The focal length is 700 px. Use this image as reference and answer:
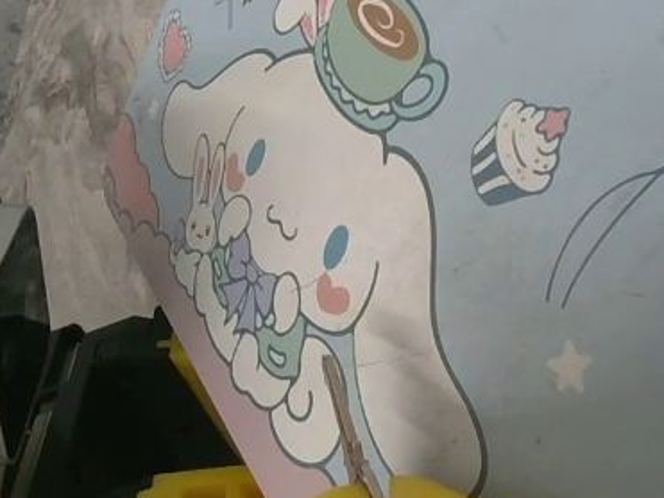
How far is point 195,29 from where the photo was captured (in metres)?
0.170

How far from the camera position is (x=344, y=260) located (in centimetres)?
11.9

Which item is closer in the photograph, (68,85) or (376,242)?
(376,242)

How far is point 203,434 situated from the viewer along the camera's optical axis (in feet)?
0.604

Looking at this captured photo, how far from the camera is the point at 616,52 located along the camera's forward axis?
0.087m

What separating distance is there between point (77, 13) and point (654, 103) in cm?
48.0

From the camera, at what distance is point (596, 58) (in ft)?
0.293

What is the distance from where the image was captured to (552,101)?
0.093 meters

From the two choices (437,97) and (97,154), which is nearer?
(437,97)

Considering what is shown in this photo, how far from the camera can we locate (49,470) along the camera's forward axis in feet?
0.513

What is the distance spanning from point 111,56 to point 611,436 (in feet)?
1.335

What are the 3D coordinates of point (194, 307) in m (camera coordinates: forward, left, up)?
(0.157, 0.030, -0.013)

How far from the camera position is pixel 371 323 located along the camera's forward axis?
0.112 meters

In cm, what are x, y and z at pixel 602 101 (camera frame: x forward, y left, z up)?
(8.8, -3.5, 1.9)

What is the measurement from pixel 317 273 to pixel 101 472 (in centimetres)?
8.4

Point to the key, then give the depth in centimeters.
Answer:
(348, 423), 11.2 centimeters

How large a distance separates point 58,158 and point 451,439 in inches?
17.04

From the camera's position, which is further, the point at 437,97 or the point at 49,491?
the point at 49,491

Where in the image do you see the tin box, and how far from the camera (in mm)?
(655, 185), 82 mm
